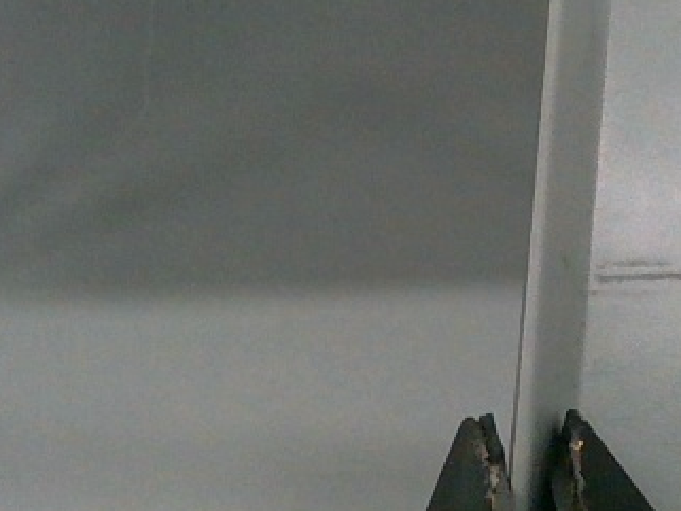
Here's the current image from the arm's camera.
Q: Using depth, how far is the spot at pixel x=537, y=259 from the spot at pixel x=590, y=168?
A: 1.5 centimeters.
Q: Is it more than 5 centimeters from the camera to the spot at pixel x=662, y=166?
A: Yes.
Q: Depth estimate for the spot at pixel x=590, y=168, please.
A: 11.1 centimeters.
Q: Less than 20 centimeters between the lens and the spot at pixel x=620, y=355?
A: Yes.
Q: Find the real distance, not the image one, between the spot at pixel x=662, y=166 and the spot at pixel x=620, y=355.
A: 2.6 centimeters.
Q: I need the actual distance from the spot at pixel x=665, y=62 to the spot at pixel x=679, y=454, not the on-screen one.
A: 5.2 centimeters.
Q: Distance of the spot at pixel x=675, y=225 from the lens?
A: 10.7 centimeters.
